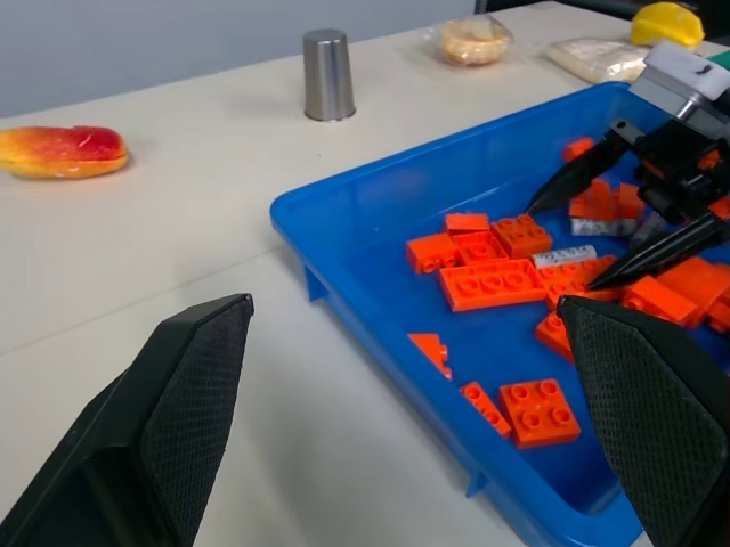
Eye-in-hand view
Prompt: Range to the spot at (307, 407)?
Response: ~23.6cm

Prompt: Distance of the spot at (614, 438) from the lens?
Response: ~8.1cm

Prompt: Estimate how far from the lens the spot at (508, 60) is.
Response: ~61.4cm

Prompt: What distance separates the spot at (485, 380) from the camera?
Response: ~23.9cm

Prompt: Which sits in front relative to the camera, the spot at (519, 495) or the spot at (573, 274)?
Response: the spot at (519, 495)

